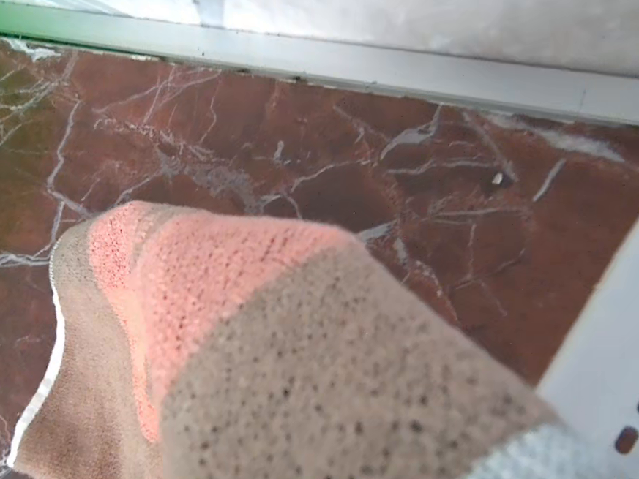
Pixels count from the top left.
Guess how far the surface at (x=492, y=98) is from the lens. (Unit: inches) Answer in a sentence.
Relative to the camera, the surface at (x=492, y=98) sits at a depth of 10.1 in.
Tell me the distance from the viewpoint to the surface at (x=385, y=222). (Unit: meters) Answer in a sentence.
The surface at (x=385, y=222) lies at roughly 0.247 m from the camera.
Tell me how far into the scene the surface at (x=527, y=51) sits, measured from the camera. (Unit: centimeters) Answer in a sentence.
Seen from the camera, the surface at (x=527, y=51) lies at a depth of 27.1 cm.
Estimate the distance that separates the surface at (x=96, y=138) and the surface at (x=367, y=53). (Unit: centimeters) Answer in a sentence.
The distance from the surface at (x=96, y=138) to the surface at (x=367, y=53) is 15.9 cm.
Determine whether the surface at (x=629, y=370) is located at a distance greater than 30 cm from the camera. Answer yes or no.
No
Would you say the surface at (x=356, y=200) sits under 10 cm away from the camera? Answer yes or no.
No
